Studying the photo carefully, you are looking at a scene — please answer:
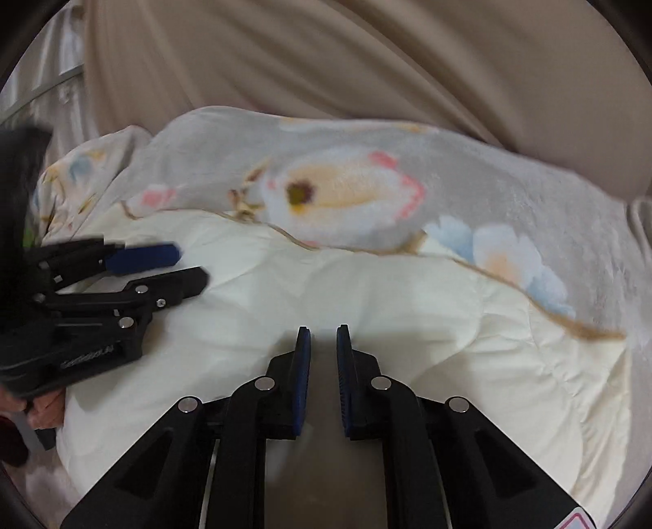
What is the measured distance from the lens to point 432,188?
23.5cm

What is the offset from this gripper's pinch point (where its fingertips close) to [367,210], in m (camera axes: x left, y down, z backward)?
(-0.036, -0.096, -0.099)

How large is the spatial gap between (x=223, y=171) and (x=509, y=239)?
0.345m

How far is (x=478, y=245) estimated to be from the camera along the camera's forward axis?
197mm

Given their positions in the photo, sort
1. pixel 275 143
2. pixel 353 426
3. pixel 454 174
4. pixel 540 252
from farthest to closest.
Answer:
pixel 275 143, pixel 454 174, pixel 540 252, pixel 353 426

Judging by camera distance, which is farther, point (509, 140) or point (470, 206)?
point (509, 140)

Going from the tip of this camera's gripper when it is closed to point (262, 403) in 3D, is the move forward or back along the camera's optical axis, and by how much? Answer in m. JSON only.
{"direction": "back", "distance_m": 0.059}

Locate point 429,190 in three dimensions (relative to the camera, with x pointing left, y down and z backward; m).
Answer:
(-0.104, -0.085, -0.233)

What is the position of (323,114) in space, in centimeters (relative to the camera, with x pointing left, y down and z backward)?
(0.7, -26.1, -35.3)

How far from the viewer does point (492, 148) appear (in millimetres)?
278

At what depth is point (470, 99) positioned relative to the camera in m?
0.241

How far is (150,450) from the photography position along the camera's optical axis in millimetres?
43

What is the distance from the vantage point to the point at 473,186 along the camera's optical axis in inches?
9.12

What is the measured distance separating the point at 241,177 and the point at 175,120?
10.63 inches

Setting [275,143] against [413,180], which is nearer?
[413,180]

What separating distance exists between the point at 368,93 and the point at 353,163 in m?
0.150

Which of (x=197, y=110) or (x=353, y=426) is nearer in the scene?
(x=353, y=426)

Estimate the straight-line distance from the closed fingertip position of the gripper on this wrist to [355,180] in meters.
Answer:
0.180

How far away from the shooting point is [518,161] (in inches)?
10.21

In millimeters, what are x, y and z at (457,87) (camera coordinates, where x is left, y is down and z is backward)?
(-175, -250, -234)

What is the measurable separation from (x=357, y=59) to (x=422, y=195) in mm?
223

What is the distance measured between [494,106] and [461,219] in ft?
0.681

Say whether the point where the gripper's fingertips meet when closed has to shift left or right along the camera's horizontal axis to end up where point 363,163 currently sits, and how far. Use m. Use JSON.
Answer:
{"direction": "right", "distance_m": 0.039}

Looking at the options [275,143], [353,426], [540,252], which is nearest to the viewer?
[353,426]

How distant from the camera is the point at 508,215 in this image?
0.208 m

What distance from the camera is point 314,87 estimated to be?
0.311 meters

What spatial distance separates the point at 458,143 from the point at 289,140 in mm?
230
